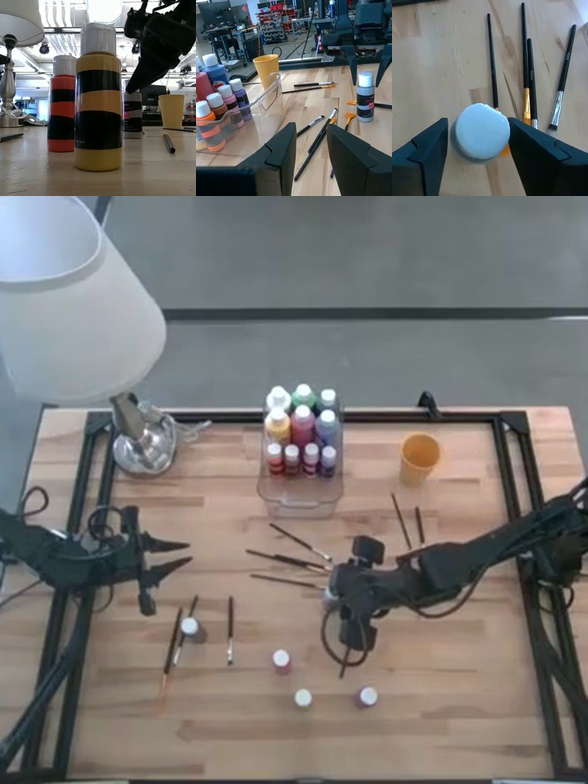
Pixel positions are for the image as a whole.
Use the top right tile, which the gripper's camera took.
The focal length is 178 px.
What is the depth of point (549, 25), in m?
0.234
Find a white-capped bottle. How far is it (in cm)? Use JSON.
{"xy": [481, 132], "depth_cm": 8.5}
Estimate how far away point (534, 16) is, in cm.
23.8
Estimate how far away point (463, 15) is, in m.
0.231
